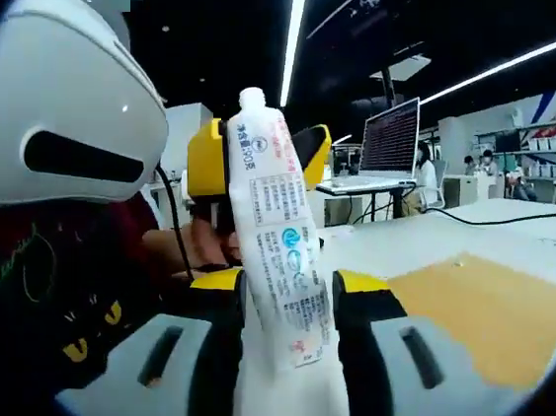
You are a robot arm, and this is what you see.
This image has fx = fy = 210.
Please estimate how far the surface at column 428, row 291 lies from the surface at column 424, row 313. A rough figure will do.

Roughly 4 cm.

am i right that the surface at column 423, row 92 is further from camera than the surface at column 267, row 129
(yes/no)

Yes.

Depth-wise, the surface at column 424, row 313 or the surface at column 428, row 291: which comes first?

The surface at column 424, row 313.

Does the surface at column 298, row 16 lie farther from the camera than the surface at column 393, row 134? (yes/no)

Yes.

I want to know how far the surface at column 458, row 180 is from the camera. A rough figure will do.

Roughly 253 cm.

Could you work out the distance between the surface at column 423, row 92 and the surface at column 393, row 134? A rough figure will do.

Roughly 413 cm.

